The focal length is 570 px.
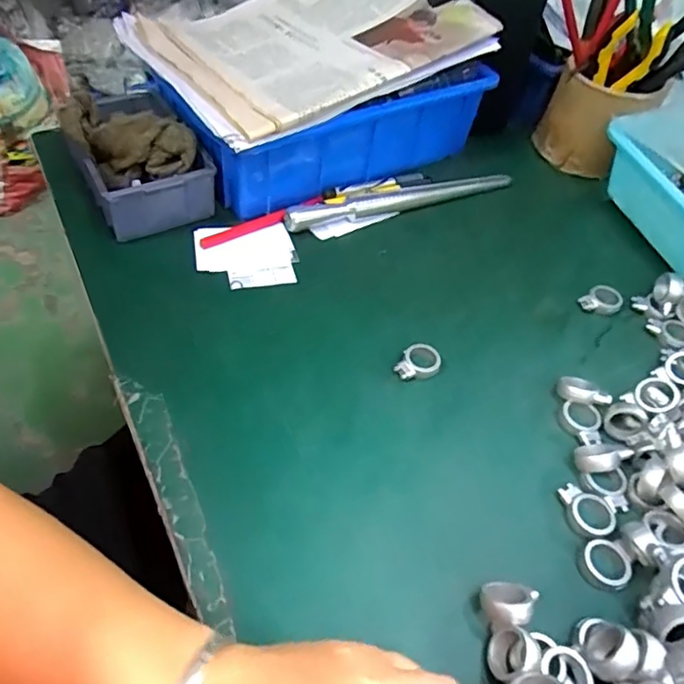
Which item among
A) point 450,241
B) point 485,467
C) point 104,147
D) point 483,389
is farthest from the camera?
point 450,241

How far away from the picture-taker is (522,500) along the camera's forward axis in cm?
35.8

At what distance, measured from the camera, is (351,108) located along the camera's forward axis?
470mm

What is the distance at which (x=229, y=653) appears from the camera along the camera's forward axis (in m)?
0.248

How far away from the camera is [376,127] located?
1.628 feet

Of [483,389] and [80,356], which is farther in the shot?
[80,356]

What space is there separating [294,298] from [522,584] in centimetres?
24.8

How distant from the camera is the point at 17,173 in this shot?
1654 millimetres

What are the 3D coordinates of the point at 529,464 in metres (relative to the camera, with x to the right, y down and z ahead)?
(0.119, 0.078, 0.377)

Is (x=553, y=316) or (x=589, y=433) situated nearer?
(x=589, y=433)

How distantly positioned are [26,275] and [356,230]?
1.315 meters

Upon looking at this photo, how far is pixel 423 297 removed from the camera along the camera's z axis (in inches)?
17.97

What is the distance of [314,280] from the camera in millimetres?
467

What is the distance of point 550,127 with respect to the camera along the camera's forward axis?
58.5 centimetres

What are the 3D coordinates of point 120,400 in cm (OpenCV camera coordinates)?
(-14.9, 3.9, 37.6)

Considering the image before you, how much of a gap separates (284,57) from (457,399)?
33.6cm

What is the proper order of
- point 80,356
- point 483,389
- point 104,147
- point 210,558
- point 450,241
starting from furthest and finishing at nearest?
point 80,356 → point 450,241 → point 104,147 → point 483,389 → point 210,558

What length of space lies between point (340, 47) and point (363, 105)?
77 millimetres

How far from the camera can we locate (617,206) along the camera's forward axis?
0.558 m

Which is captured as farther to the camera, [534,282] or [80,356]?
[80,356]

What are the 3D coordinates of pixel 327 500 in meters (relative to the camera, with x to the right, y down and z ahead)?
(-0.009, 0.096, 0.350)

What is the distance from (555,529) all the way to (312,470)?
14.8 cm

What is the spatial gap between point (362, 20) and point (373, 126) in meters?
0.114
